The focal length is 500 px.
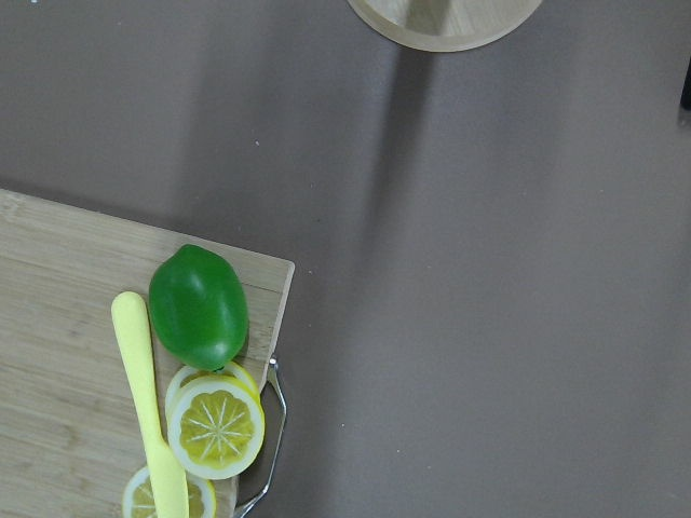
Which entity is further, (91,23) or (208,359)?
(91,23)

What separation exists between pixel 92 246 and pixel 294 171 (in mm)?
136

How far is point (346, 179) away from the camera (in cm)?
32.2

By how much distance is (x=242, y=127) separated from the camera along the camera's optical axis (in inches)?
12.84

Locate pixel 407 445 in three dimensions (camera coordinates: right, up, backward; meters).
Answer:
(0.039, -0.120, -0.320)

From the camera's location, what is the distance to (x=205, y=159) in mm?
327

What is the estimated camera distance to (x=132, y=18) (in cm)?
33.0

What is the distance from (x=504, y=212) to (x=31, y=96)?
1.055ft

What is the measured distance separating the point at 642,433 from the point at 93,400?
0.346m

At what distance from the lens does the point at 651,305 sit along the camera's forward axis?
0.313 m

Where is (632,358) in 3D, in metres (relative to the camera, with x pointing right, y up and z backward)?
(0.179, -0.064, -0.313)

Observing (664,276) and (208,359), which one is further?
(664,276)

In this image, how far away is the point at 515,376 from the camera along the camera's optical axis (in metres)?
0.317

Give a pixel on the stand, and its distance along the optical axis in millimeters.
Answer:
[442, 23], 310 millimeters

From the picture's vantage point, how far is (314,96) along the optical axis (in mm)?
324

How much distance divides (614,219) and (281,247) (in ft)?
0.696

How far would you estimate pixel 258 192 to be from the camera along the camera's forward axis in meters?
0.325
